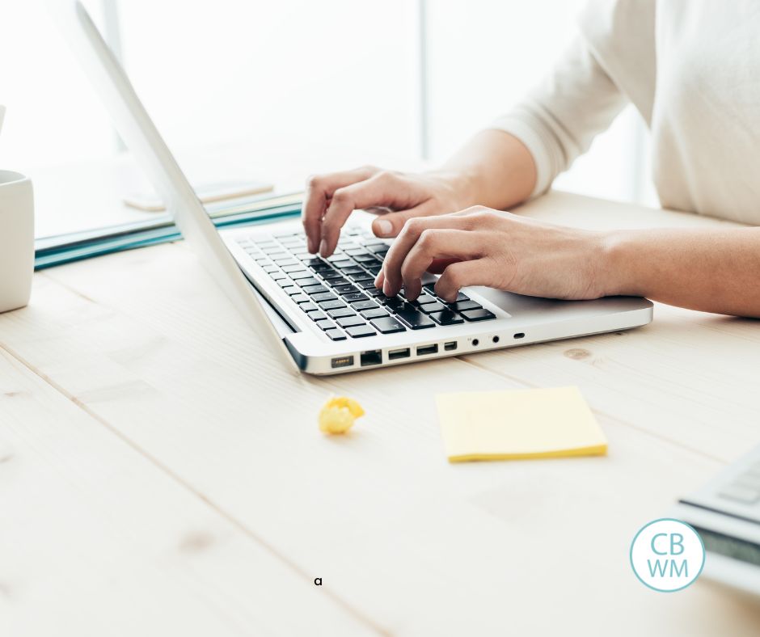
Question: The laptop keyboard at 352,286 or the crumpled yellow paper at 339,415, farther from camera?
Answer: laptop keyboard

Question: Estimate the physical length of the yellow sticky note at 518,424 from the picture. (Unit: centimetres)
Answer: 7.7

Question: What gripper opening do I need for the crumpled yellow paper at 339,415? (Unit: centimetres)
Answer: 2.2

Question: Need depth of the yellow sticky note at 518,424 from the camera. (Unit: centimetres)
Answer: 62.0

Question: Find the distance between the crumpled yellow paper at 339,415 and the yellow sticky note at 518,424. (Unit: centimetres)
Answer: 8.7

